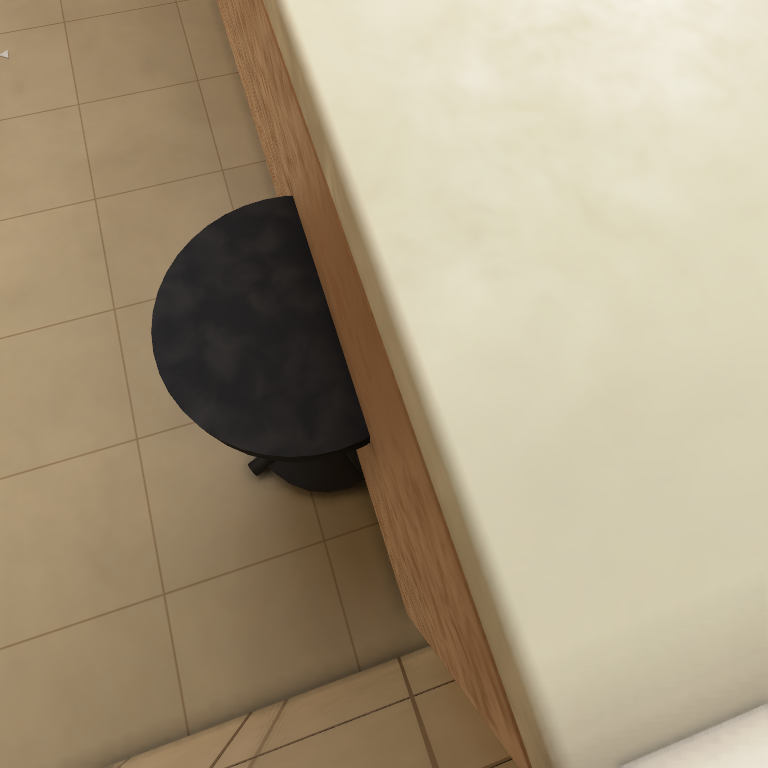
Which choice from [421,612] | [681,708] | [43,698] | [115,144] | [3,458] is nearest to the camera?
[681,708]

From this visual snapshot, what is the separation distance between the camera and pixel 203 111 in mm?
1444

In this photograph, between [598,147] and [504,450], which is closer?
[504,450]

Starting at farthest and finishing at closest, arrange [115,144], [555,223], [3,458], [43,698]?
1. [115,144]
2. [3,458]
3. [43,698]
4. [555,223]

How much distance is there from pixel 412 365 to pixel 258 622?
953 mm

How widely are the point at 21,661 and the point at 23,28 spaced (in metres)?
1.747

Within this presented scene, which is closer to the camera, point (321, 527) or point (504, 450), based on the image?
point (504, 450)

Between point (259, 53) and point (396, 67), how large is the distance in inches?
13.97

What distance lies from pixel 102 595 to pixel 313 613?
43.2 centimetres

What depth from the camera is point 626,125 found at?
30.4 cm

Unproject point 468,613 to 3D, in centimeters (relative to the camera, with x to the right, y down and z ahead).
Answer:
(4.9, 13.2, 29.0)

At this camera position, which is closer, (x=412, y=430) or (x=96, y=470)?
(x=412, y=430)

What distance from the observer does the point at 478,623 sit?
0.270 m

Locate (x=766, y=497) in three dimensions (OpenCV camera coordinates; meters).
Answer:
(0.178, 0.053, 0.234)

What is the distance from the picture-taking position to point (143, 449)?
1126 mm

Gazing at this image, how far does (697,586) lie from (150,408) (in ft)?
3.788

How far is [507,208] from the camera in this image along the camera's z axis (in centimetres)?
28.1

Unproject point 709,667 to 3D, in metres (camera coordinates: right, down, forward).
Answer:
(0.136, 0.118, 0.210)

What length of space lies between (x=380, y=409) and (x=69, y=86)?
1.632 metres

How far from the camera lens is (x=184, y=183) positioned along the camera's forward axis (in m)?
1.362

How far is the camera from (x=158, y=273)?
127.0 centimetres

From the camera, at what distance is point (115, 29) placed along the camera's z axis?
1535 millimetres

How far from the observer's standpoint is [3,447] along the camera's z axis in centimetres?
111.6
